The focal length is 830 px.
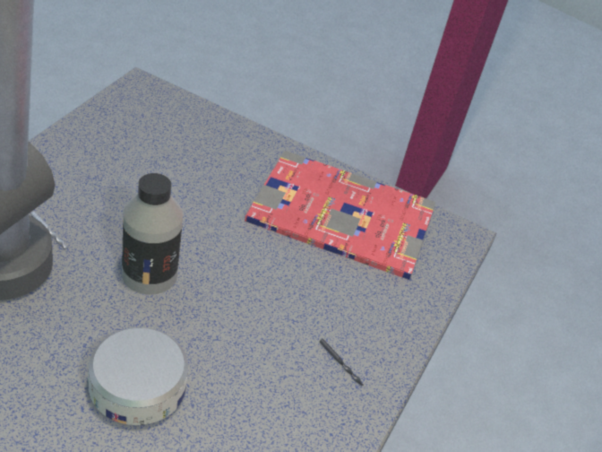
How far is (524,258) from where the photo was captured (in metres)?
2.377

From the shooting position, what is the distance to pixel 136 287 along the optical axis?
815 millimetres

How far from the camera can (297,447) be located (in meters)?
0.721

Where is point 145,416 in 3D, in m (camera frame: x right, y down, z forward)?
(-0.131, 0.160, 0.700)

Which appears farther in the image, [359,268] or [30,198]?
[359,268]

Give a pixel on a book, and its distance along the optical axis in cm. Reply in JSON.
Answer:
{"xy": [343, 213], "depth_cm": 94.0}

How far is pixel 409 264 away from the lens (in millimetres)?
898

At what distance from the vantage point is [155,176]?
766 millimetres

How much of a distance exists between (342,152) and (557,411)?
1024mm

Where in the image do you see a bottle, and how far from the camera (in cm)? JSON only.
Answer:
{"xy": [151, 237], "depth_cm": 76.6}

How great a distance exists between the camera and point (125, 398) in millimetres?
688

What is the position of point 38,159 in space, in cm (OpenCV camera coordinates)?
(-23.5, -6.0, 74.5)

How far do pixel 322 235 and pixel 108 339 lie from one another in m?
0.277

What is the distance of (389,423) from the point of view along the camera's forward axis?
29.73 inches

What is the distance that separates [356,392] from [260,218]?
23.4cm

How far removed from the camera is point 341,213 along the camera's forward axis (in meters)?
0.940

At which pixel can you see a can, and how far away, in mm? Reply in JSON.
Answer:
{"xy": [137, 376], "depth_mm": 706}

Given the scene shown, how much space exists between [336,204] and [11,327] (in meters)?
0.378

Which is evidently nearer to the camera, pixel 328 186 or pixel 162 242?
pixel 162 242
